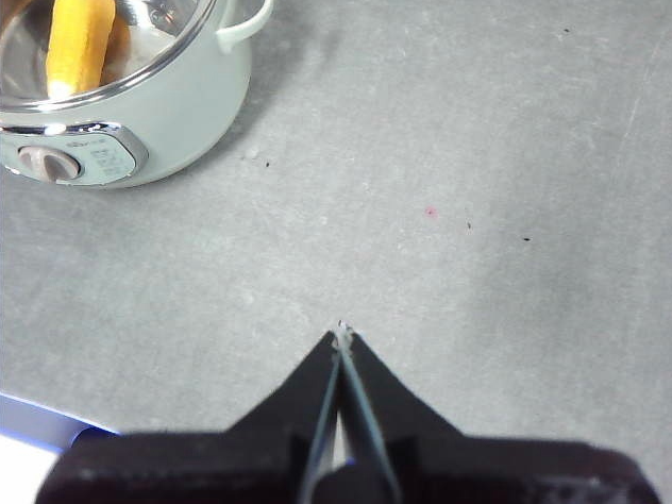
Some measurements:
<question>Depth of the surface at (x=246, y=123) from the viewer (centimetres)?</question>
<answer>It's about 46.8 cm away.</answer>
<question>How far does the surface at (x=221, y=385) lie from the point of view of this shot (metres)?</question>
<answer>Estimated at 0.394 m.</answer>
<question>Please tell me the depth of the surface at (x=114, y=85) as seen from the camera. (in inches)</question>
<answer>12.6 in from the camera.</answer>
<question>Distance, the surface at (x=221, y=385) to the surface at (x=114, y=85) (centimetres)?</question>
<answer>Roughly 23.7 cm.</answer>
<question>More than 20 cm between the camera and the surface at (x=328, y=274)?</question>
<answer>Yes</answer>
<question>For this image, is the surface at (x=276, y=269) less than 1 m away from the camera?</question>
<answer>Yes</answer>
